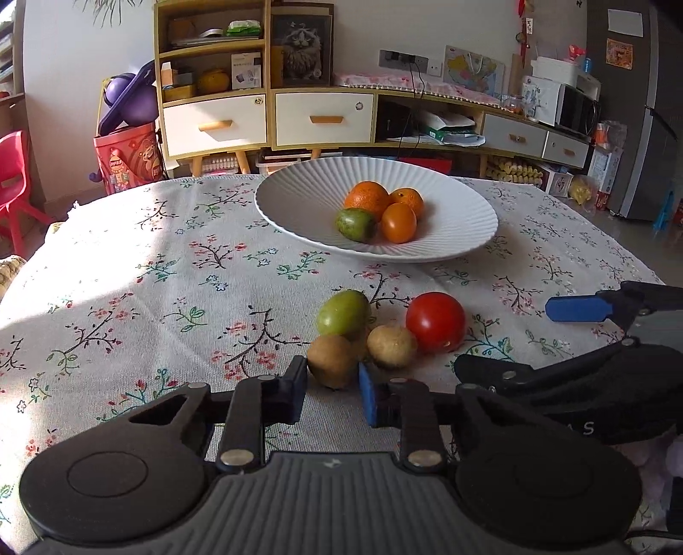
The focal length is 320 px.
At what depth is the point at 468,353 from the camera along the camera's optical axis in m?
0.180

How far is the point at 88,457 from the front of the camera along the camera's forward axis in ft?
0.155

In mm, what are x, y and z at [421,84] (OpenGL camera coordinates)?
(367, 844, -1058)

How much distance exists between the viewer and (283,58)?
1022 mm

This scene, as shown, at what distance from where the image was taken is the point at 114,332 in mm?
173

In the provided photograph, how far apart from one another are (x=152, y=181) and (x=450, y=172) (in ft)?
4.214

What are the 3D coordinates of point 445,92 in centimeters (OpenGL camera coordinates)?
(47.8, 84.5, -108.9)

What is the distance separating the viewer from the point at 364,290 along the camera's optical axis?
218mm

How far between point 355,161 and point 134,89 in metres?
0.998

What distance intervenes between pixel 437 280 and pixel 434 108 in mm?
1355

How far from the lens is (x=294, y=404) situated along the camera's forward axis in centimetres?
10.4

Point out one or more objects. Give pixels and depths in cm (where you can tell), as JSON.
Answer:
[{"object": "red printed bucket", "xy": [128, 158], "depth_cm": 88.9}, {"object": "floor", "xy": [631, 230]}, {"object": "dark green fruit", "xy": [355, 224], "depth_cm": 24.3}, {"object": "white ribbed bowl", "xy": [299, 200], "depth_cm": 28.1}, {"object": "red tomato", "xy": [435, 322], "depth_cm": 16.7}, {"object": "yellow-and-white cabinet", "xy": [260, 115], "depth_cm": 95.6}]

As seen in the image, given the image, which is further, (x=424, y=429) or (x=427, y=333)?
(x=427, y=333)

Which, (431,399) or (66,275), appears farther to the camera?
(66,275)

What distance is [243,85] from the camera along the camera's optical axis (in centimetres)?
98.0

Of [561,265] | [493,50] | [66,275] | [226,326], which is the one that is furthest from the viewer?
[493,50]

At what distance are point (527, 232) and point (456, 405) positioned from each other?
1.078ft

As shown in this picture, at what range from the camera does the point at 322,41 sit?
101.0 centimetres
